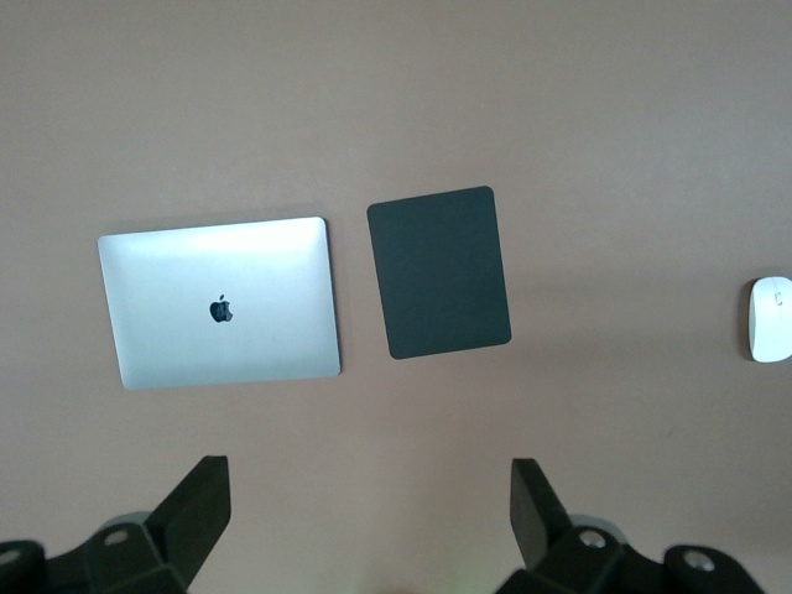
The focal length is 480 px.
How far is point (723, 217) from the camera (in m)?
0.613
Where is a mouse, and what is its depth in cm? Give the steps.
Position in the image: (769, 318)
Edge pixels: (769, 277), (769, 363)
Size in the image = 363 − 277 = 86 px
Physical size ≈ 11.3 cm
Distance from the camera = focal length × physical size ÷ size in the image = 480 × 11.3 ÷ 86 = 63.1 cm
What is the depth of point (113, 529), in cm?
10.5
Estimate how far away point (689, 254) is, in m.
0.621
